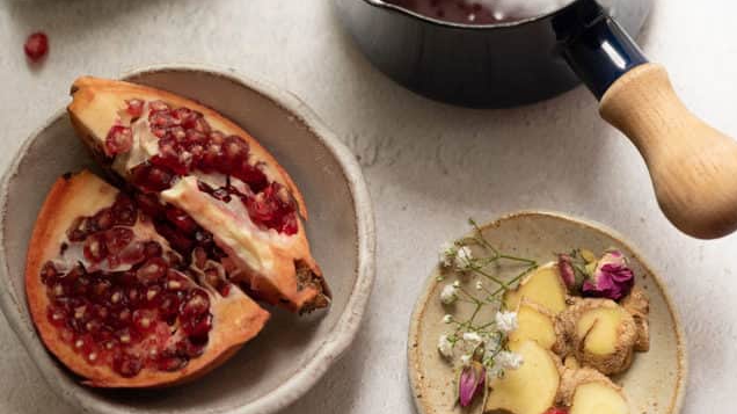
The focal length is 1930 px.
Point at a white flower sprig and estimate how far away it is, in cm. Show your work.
Position in the image: (481, 310)
Endpoints: (468, 404), (481, 231)
Size in pixels = sqrt((481 - 468)^2 + (404 - 231)^2) = 173 px
Actual size ≈ 6.9 cm
Depth = focal length * actual size / size in pixels = 1930 * 6.9 / 173 = 77.0 cm
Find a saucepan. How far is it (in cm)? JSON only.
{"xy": [567, 28], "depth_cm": 70.3}
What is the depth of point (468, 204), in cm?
78.8
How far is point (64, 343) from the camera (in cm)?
71.8
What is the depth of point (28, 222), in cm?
74.4
